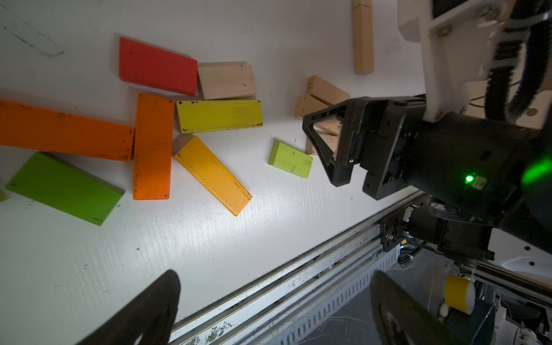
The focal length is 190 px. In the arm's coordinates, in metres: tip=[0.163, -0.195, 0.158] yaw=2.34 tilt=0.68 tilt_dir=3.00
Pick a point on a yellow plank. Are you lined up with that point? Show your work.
Yellow plank: at (202, 115)
Going straight down, the gripper lands at: (206, 212)
Error right in the image ~ -0.004 m
Error up in the image ~ 0.096 m
Image right, in the arm's axes = (cos(yaw), sin(yaw)) = (cos(2.34), sin(2.34)) = (-0.696, 0.718)
Image up, in the arm's axes = (-sin(yaw), cos(yaw)) = (-0.718, -0.696)
Move = error right * image right + error up * image up = -0.004 * (-0.696, 0.718) + 0.096 * (-0.718, -0.696) = (-0.066, -0.070) m
Goal = tip + move = (0.163, -0.195) + (-0.066, -0.070) = (0.097, -0.265) m
Length of the move = sqrt((-0.066)**2 + (-0.070)**2) = 0.096 m
Lined up (within 0.02 m)? 0.096 >= 0.02, so no
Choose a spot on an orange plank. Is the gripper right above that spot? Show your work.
Orange plank: at (110, 144)
Going straight down, the gripper lands at: (206, 212)
Error right in the image ~ -0.077 m
Error up in the image ~ 0.067 m
Image right, in the arm's axes = (cos(yaw), sin(yaw)) = (cos(2.34), sin(2.34)) = (-0.696, 0.718)
Image up, in the arm's axes = (-sin(yaw), cos(yaw)) = (-0.718, -0.696)
Move = error right * image right + error up * image up = -0.077 * (-0.696, 0.718) + 0.067 * (-0.718, -0.696) = (0.005, -0.102) m
Goal = tip + move = (0.163, -0.195) + (0.005, -0.102) = (0.168, -0.297) m
Length of the move = sqrt(0.005**2 + (-0.102)**2) = 0.102 m
Lined up (within 0.02 m)? 0.102 >= 0.02, so no
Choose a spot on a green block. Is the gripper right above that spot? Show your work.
Green block: at (52, 182)
Going straight down, the gripper lands at: (206, 212)
Error right in the image ~ -0.112 m
Error up in the image ~ 0.039 m
Image right, in the arm's axes = (cos(yaw), sin(yaw)) = (cos(2.34), sin(2.34)) = (-0.696, 0.718)
Image up, in the arm's axes = (-sin(yaw), cos(yaw)) = (-0.718, -0.696)
Move = error right * image right + error up * image up = -0.112 * (-0.696, 0.718) + 0.039 * (-0.718, -0.696) = (0.050, -0.108) m
Goal = tip + move = (0.163, -0.195) + (0.050, -0.108) = (0.213, -0.303) m
Length of the move = sqrt(0.050**2 + (-0.108)**2) = 0.119 m
Lined up (within 0.02 m)? 0.119 >= 0.02, so no
